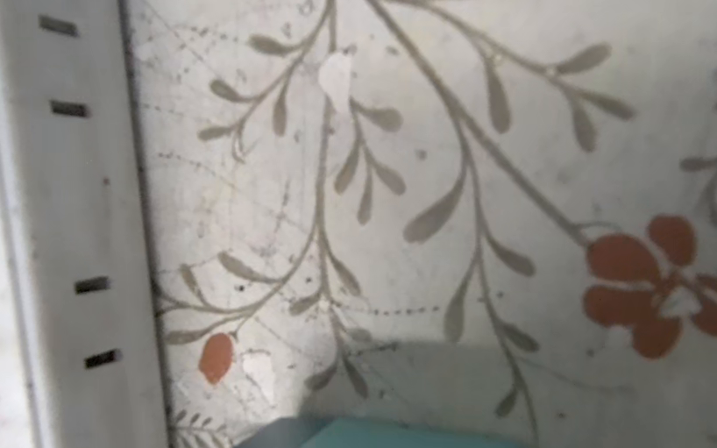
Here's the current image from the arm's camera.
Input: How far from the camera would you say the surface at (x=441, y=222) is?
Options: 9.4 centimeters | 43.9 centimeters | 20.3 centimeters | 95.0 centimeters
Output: 9.4 centimeters
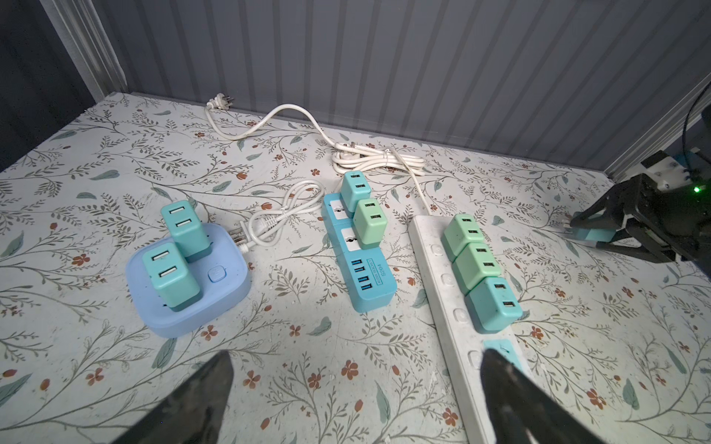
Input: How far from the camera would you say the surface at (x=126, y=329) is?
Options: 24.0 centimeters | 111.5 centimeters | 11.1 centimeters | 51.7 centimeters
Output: 24.0 centimeters
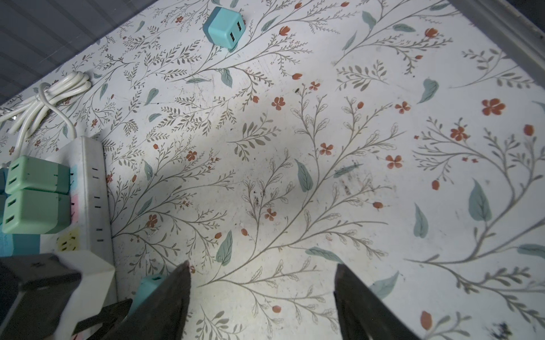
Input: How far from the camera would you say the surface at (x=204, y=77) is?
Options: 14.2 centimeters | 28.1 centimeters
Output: 28.1 centimeters
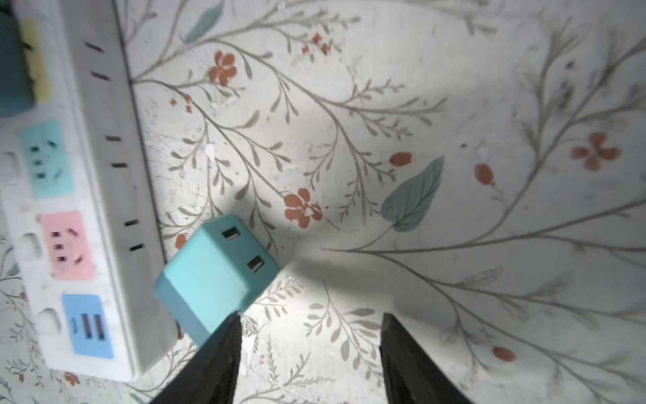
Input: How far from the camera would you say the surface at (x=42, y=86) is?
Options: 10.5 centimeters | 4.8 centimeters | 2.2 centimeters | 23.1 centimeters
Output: 10.5 centimeters
